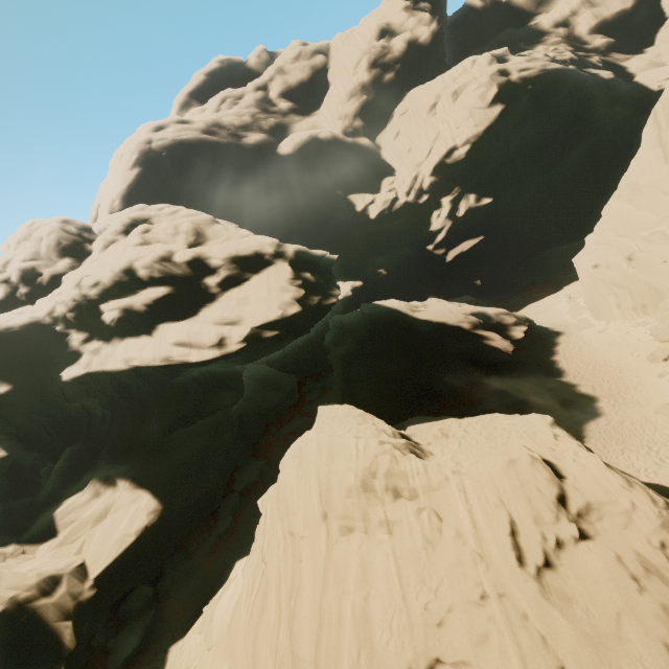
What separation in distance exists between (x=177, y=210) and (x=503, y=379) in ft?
109

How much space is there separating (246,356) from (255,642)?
1607 centimetres

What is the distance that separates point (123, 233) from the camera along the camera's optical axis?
31.7 m

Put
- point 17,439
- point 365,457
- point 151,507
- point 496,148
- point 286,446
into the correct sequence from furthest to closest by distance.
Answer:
point 496,148 > point 286,446 > point 17,439 > point 151,507 > point 365,457

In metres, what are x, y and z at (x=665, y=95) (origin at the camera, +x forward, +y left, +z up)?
(26.84, -26.55, 19.17)

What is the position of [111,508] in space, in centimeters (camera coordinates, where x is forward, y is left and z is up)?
(2125, 1418, -1106)

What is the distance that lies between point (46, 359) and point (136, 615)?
20140 mm

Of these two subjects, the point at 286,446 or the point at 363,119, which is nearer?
the point at 286,446

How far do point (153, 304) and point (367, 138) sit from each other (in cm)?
6156

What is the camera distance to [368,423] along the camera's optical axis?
55.8 feet

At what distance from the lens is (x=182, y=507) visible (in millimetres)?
22656

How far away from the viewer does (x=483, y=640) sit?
8.23 meters

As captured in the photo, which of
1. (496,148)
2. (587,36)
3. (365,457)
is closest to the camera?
(365,457)

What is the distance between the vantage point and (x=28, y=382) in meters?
25.4

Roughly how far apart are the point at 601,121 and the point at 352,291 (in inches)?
1969

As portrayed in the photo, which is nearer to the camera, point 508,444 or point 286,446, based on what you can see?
point 508,444

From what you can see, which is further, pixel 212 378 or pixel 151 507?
pixel 212 378

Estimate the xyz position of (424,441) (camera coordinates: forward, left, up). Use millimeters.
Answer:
(17031, -4604, -5455)

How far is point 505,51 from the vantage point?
5906cm

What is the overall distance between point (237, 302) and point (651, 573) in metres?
23.5

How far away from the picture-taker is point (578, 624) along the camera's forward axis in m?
8.39

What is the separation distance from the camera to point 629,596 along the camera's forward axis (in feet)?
28.6

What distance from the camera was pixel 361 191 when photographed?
67.4 meters
